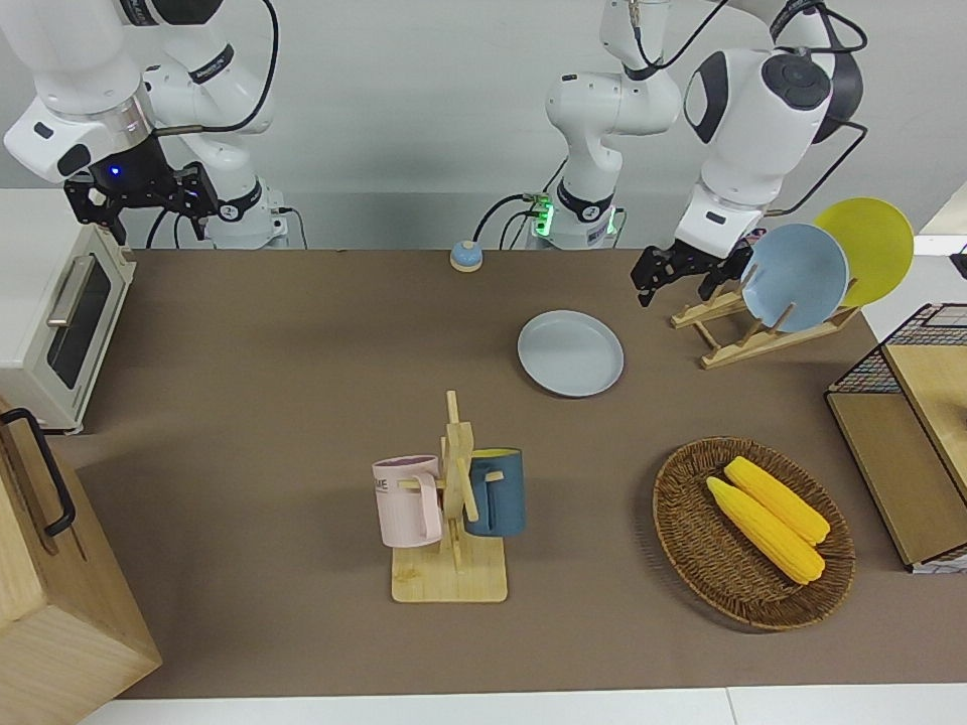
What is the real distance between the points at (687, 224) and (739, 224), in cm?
5.7
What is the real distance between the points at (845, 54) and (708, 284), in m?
0.308
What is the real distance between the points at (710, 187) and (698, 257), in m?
0.101
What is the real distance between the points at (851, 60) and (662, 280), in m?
0.310
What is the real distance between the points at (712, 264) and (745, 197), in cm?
13.9
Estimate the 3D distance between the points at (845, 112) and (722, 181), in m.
0.156
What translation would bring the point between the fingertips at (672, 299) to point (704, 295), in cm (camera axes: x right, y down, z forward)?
4.5, -0.5, -0.5
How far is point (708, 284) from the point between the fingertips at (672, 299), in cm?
5.2
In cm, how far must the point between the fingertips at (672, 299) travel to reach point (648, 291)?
6.1
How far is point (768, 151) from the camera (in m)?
0.643
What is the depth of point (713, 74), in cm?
69.2
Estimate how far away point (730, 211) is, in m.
0.708
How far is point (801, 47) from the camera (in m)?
0.735
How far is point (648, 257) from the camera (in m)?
0.819
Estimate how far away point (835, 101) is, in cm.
68.6
